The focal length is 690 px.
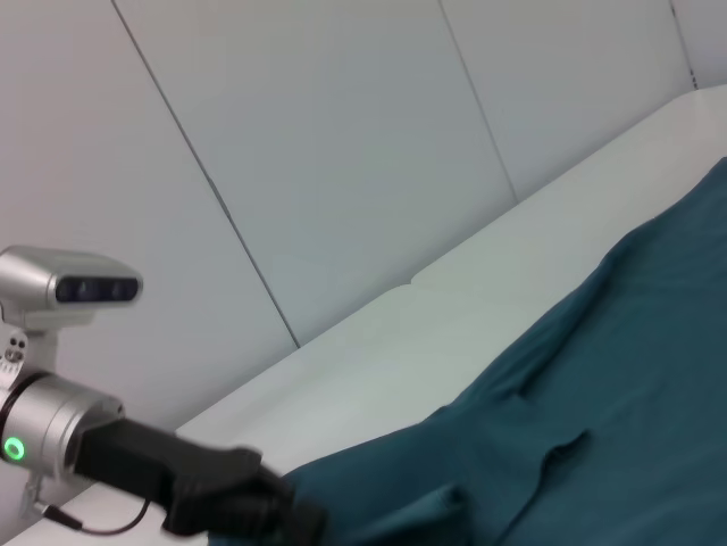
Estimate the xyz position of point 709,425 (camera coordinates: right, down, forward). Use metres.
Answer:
(0.194, 0.086, 0.398)

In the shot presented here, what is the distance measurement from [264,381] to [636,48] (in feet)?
2.445

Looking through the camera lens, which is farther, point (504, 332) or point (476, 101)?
point (476, 101)

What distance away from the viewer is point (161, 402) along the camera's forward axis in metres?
0.796

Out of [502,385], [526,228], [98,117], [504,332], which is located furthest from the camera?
[526,228]

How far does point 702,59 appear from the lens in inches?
42.06

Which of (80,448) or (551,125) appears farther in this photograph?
(551,125)

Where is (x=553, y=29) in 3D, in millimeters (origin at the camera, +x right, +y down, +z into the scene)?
(258, -347, 977)

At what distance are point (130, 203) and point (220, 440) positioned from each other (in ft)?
0.905

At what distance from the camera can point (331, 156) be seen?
85.4 cm

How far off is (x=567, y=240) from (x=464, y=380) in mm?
261

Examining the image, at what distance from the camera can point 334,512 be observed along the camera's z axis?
0.457 m

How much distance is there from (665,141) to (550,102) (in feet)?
0.545

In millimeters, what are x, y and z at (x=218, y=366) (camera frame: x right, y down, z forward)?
(-180, 108, 822)

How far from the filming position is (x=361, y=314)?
2.786 ft

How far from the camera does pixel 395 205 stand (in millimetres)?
902

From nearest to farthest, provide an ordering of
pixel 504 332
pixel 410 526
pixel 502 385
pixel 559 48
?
pixel 410 526 → pixel 502 385 → pixel 504 332 → pixel 559 48

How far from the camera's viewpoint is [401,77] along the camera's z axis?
0.883m

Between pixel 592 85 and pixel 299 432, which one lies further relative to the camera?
pixel 592 85

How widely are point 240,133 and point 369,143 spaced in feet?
0.549

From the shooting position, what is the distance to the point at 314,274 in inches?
34.00

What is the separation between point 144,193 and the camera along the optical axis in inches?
29.96

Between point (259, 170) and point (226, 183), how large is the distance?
43 millimetres
